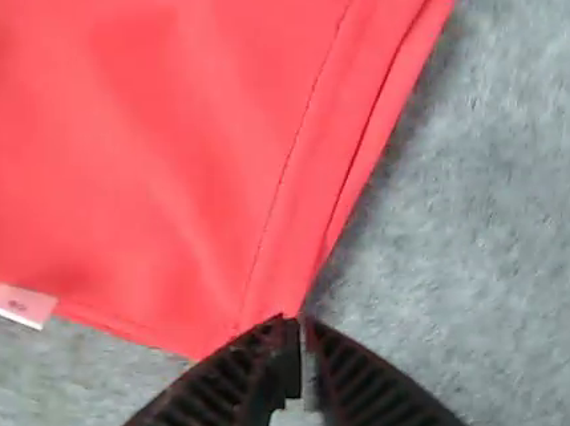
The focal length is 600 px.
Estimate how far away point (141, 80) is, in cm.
18.2
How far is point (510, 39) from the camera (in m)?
0.193
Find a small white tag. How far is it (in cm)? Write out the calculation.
Location: (21, 304)
Endpoints: (14, 322), (26, 289)
Size in pixels = √((26 - 14)² + (322 - 289)²) = 35 px
Actual size ≈ 1.1 cm
Depth = focal length × actual size / size in pixels = 600 × 1.1 / 35 = 18.9 cm
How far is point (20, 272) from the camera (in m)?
0.197
